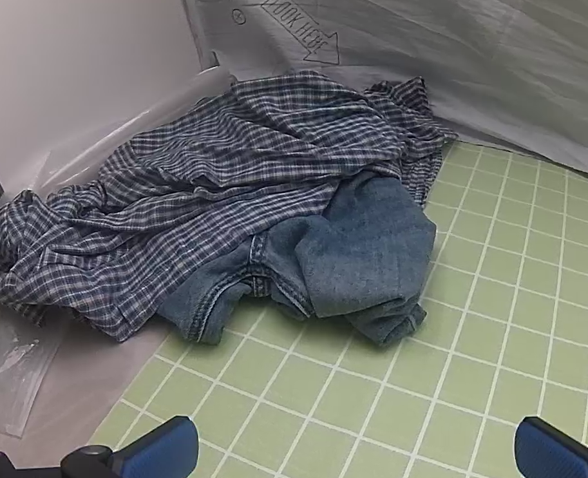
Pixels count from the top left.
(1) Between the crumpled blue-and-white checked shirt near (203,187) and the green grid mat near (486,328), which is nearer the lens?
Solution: the green grid mat
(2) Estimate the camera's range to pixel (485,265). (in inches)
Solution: about 16.3 inches
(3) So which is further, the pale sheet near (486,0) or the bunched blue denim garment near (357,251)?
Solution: the pale sheet
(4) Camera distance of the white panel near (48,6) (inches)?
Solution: about 18.5 inches
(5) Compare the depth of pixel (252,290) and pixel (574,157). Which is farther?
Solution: pixel (574,157)
